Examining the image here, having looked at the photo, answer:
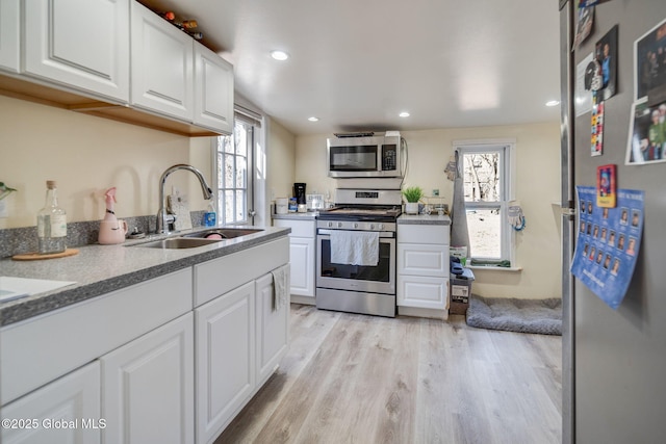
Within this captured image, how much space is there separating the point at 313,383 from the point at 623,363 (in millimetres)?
1732

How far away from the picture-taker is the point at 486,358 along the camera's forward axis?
2.46m

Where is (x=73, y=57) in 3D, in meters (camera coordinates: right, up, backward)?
(-0.92, 0.58, -1.20)

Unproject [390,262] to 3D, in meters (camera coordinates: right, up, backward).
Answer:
(0.55, -0.39, -3.24)

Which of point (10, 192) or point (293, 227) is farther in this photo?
point (293, 227)

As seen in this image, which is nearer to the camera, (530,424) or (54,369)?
(54,369)

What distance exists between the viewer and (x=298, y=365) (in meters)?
2.32

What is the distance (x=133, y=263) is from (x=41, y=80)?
0.68m

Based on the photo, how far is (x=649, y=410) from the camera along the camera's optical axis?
1.97 ft

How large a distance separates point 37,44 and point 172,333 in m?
1.05

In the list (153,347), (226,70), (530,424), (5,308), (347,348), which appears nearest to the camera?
(5,308)

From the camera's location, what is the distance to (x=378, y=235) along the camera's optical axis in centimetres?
322

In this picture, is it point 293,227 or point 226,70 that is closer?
point 226,70

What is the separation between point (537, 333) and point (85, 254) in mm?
3232

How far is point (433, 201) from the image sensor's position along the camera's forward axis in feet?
12.3

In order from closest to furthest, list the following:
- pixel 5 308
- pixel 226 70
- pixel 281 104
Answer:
pixel 5 308 < pixel 226 70 < pixel 281 104

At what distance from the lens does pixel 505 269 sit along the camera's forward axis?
363cm

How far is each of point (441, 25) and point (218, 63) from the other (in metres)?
1.28

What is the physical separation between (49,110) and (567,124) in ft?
6.27

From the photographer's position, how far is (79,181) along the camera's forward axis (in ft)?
5.03

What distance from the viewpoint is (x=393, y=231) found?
10.5 feet

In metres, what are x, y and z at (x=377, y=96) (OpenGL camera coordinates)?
(0.36, 1.03, -2.78)

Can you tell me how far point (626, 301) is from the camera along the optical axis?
2.20 ft
